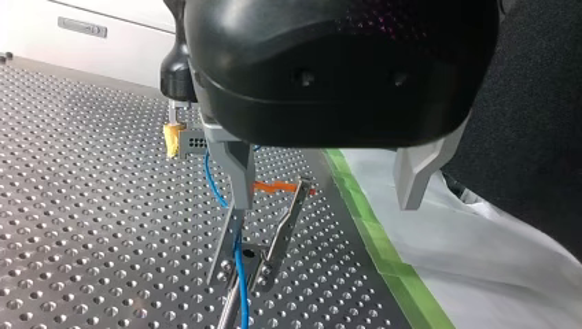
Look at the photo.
- What's the depth to the spot at pixel (210, 287)? Roughly is fine.
- 0.35 metres
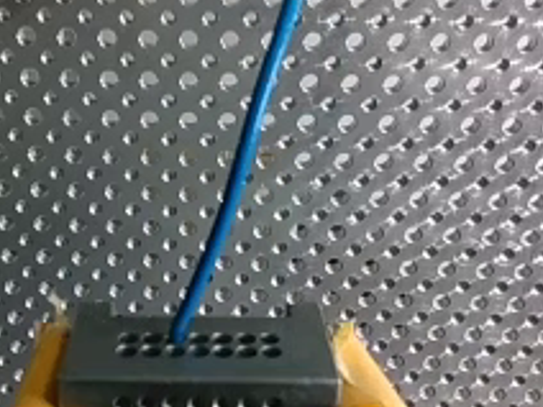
- What's the depth to the perforated table at (541, 231)? Roughly is fine.
- 0.42 metres
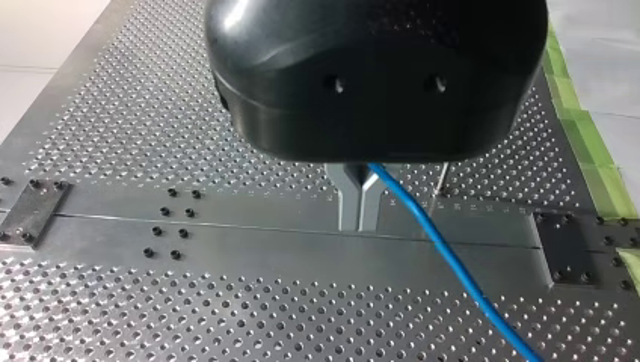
- What's the depth to the spot at pixel (569, 322)? Roughly is fine.
- 0.48 metres
